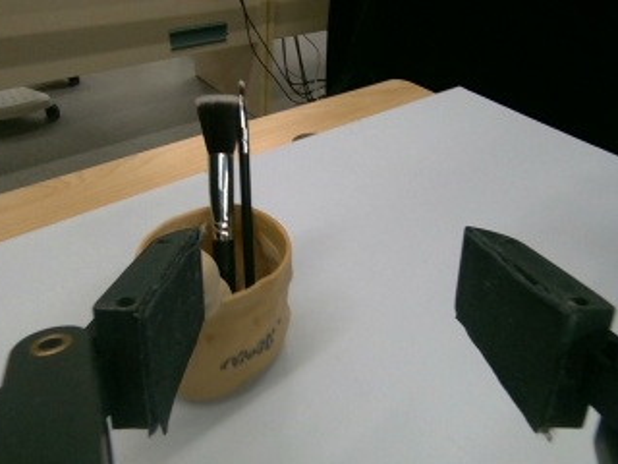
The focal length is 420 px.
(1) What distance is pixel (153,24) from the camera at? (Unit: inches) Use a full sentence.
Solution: The picture puts pixel (153,24) at a depth of 50 inches.
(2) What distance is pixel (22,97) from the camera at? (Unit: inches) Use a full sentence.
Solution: The picture puts pixel (22,97) at a depth of 60 inches.
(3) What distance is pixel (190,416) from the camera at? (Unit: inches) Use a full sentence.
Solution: The picture puts pixel (190,416) at a depth of 9 inches.
